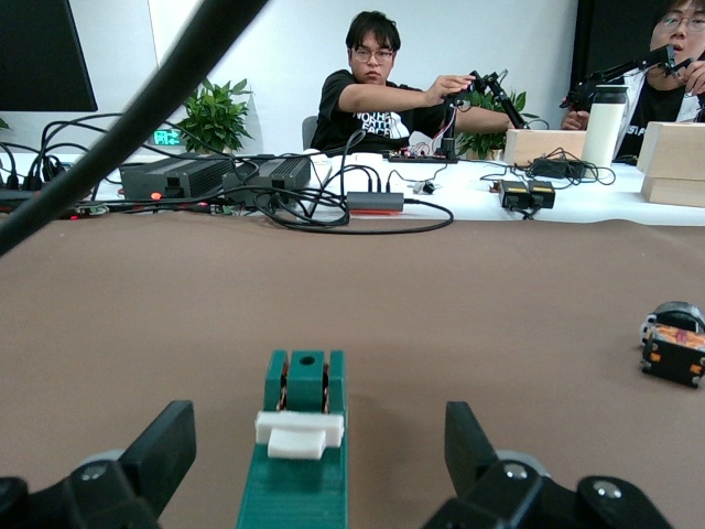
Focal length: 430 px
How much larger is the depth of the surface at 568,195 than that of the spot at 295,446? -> 70.0 cm
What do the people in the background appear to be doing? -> Handling small black robotic arms
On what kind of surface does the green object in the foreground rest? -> A plain brown tabletop or covering
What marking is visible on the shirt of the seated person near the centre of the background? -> The black shirt bears a white printed design that includes lettering.
